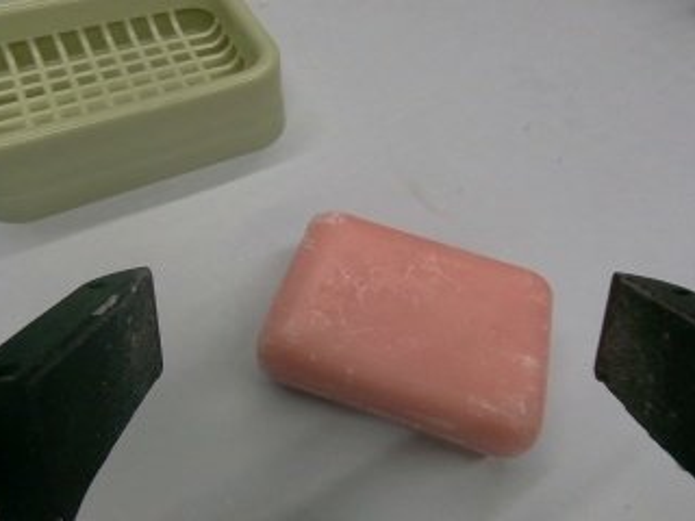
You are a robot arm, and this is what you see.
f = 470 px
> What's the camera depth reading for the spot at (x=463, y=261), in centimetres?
14.0 cm
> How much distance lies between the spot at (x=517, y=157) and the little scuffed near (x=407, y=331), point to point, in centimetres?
11.9 cm
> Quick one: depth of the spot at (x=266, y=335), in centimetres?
12.5 cm
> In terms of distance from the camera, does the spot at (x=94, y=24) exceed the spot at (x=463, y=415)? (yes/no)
yes
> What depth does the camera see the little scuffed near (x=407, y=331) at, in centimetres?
12.6 cm
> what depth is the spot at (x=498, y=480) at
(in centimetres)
13.6 cm
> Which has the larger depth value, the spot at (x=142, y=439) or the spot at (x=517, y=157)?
the spot at (x=517, y=157)
